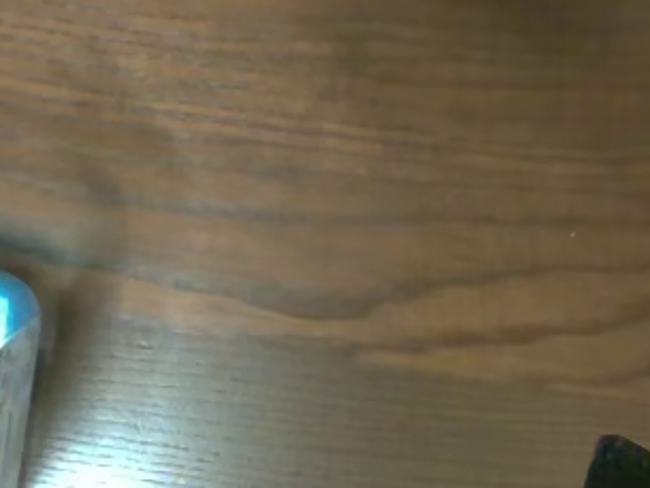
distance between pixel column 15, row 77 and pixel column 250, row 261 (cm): 11.5
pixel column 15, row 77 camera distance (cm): 25.3
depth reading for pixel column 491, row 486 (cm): 28.6
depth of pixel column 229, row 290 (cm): 26.8
